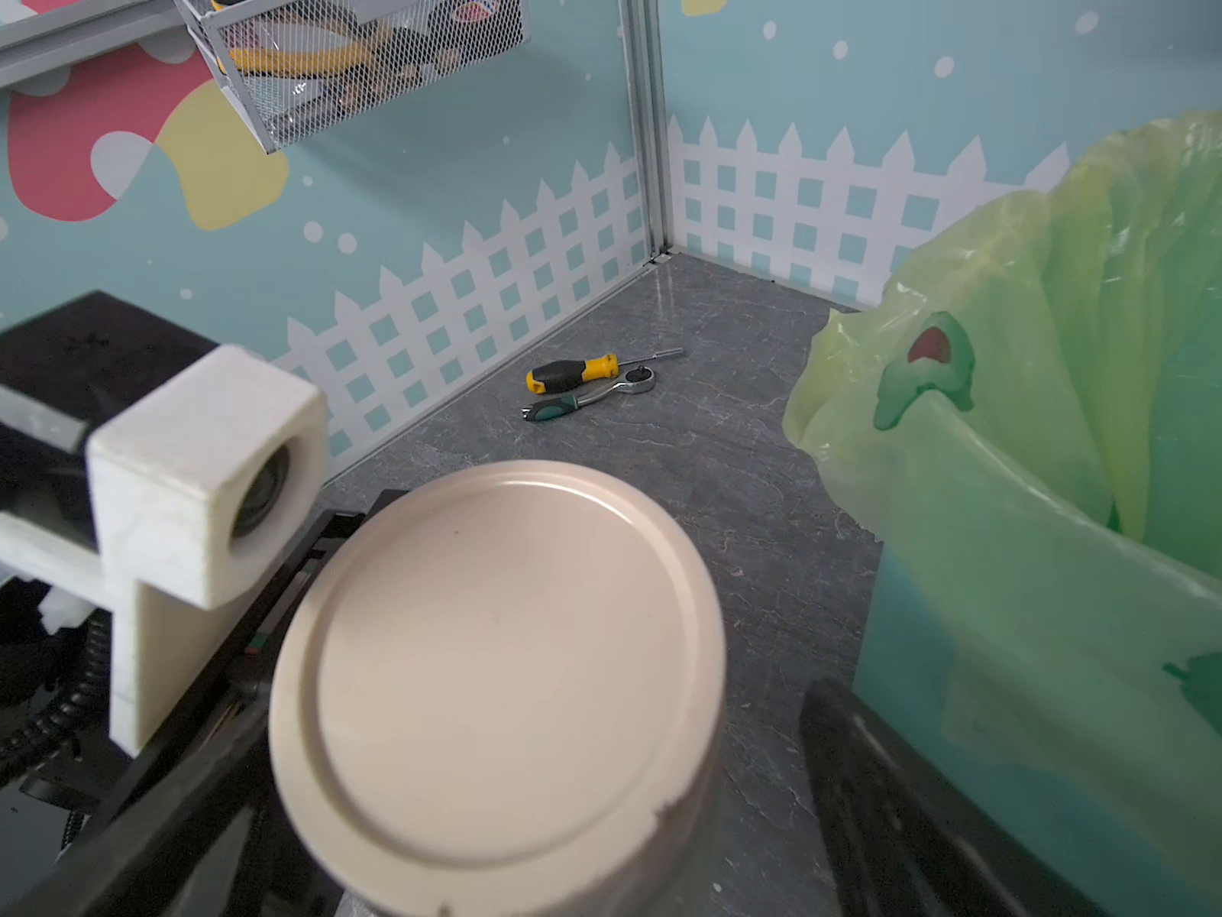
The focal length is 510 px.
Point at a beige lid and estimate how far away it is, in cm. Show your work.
Position in the image: (496, 698)
Edges: (273, 689), (722, 689)
Span in the image = 722 - 273 = 449 px
Actual span: about 7.6 cm
Distance = focal length * actual span / span in the image = 510 * 7.6 / 449 = 8.6 cm
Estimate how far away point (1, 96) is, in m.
0.397
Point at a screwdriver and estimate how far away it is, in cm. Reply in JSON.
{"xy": [557, 377], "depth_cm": 59.9}
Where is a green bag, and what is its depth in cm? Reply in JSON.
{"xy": [1036, 418], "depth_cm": 17.0}
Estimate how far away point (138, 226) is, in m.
0.477
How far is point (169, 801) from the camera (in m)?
0.069
